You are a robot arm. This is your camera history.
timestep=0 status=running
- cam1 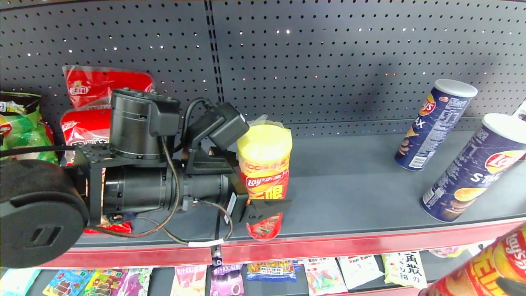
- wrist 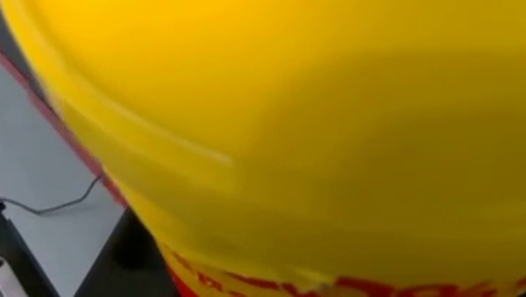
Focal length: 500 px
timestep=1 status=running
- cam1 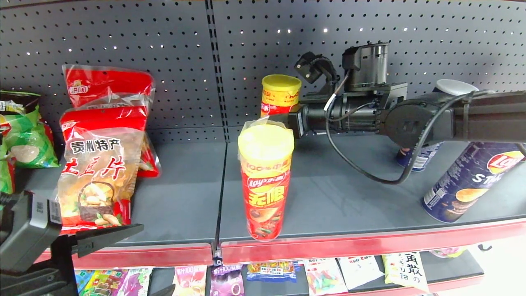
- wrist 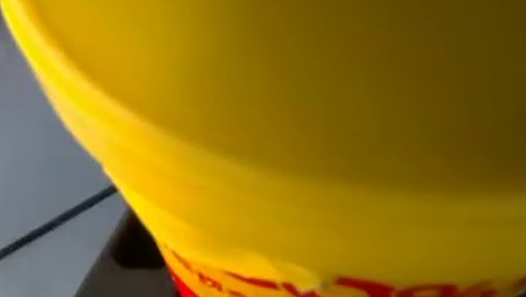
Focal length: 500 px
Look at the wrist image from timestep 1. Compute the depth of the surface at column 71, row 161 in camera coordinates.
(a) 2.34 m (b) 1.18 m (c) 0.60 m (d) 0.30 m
d
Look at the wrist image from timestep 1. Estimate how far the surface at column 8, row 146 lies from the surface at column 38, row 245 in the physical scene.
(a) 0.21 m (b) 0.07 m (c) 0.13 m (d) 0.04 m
b
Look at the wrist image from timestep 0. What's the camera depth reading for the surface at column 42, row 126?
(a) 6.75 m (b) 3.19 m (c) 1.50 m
c
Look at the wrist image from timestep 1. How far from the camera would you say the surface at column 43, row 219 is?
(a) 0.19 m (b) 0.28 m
b
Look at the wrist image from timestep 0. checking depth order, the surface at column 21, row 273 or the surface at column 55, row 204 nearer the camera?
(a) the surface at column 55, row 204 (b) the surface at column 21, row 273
b
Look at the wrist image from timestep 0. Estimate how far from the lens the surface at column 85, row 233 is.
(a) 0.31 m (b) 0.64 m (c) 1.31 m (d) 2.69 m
c
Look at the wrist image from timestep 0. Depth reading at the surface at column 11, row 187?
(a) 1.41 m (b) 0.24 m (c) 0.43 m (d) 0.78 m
a
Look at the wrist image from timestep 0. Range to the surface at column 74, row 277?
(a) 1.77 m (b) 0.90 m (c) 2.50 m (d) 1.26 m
d
